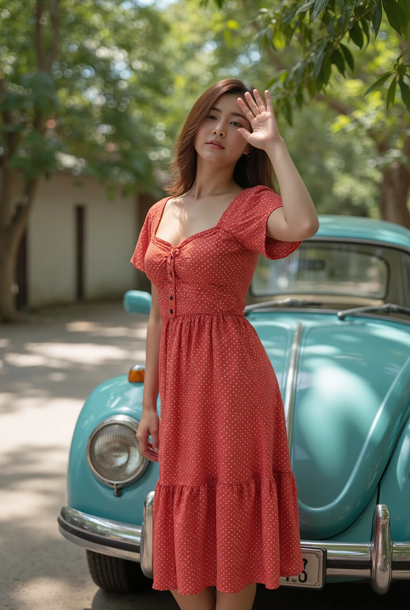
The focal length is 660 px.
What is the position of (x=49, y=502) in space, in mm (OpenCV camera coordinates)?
(-984, 1251, 4188)

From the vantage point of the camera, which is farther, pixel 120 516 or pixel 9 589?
pixel 9 589

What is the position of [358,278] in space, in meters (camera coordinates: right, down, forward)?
(1.11, -0.19, 4.79)

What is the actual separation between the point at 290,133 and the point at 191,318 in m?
21.8

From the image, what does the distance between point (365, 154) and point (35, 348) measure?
742 inches

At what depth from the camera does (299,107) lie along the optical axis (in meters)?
3.89

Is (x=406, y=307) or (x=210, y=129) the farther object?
(x=406, y=307)

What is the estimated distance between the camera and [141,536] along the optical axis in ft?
7.98

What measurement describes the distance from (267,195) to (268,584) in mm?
1234

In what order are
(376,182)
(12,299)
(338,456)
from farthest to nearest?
(376,182), (12,299), (338,456)

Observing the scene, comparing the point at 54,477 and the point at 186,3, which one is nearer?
the point at 54,477

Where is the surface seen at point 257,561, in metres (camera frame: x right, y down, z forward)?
(0.17, 0.84, 2.16)

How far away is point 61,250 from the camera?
16109 mm

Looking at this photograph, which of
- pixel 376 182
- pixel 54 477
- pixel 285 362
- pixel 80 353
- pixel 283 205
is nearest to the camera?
pixel 283 205

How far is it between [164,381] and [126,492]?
2.23 feet

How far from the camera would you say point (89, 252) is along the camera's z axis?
17.2 meters

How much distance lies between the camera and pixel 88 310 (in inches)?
591

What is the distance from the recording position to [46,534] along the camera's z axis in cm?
379

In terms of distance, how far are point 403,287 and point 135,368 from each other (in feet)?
5.77

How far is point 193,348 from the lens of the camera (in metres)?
2.19

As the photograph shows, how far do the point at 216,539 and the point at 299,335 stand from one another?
147cm

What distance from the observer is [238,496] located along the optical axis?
211 centimetres

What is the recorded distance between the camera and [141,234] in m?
2.47
